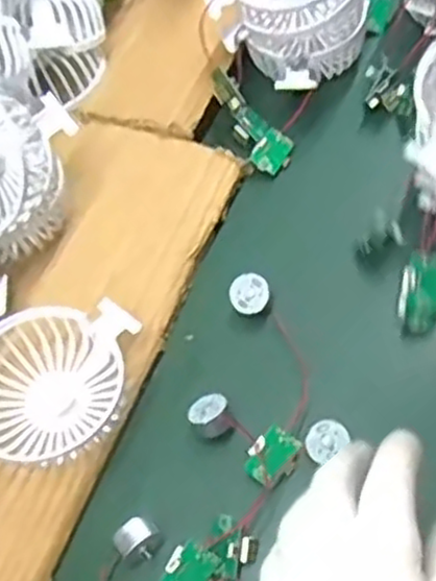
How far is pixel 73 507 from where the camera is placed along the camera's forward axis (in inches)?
15.73

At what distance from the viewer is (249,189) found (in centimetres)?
49.7

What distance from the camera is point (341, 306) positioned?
0.433 meters

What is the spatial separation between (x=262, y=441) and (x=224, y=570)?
0.224ft

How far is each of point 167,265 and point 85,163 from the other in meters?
0.102

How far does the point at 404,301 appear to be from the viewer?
16.42 inches

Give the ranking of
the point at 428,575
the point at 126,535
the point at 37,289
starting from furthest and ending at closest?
1. the point at 37,289
2. the point at 126,535
3. the point at 428,575

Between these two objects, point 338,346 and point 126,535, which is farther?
point 338,346

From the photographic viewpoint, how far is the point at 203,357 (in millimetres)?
441

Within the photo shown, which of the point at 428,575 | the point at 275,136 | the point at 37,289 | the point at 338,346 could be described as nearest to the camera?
the point at 428,575

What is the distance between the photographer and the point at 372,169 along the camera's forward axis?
1.575 feet

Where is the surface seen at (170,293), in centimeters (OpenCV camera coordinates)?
(-2.8, 0.3, 45.8)

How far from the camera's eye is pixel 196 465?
0.403 meters

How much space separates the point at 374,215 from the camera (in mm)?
460

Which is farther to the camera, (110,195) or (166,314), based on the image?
(110,195)

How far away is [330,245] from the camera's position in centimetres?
45.6

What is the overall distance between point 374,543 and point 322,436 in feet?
0.377

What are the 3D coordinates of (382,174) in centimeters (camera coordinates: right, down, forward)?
(10.5, -7.3, 47.5)

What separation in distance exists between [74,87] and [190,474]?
291mm

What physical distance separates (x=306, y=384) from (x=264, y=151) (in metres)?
0.174

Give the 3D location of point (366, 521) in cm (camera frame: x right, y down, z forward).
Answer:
(5.7, 8.8, 27.6)

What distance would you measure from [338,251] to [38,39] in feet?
0.799

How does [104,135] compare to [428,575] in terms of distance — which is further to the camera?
[104,135]
